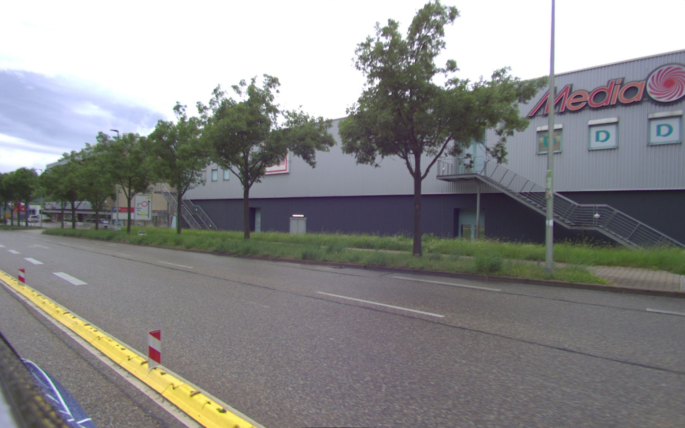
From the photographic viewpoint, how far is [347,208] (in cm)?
3191

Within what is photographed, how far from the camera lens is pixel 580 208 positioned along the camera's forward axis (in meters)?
20.8

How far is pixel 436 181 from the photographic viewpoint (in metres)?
26.3

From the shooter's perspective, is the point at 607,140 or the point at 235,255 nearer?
the point at 235,255

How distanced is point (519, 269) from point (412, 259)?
10.8 feet

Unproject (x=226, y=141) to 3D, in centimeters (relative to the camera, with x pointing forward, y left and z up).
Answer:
(1687, 525, 328)

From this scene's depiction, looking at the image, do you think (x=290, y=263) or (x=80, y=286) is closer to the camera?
(x=80, y=286)

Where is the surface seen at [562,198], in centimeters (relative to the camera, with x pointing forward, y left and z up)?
(2150, -1358, 86)

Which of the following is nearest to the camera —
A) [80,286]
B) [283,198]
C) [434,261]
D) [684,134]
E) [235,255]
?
[80,286]

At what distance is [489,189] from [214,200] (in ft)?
111

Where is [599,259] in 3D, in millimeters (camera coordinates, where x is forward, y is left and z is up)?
(12165, -8972, -1559)

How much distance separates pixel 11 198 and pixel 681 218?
95.1 m

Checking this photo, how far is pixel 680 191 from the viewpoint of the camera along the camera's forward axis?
1820 centimetres

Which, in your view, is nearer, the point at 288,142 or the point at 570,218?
the point at 288,142

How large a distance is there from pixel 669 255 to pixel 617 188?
399 inches

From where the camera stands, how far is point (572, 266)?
10310 millimetres

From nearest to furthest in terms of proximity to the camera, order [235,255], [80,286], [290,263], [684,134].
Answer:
[80,286] < [290,263] < [235,255] < [684,134]

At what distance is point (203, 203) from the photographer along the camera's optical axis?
47515mm

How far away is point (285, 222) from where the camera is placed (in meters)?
37.1

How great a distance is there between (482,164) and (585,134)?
634 cm

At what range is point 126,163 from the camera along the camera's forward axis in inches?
1157

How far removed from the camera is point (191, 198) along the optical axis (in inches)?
1929

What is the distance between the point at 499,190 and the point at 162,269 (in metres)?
20.4
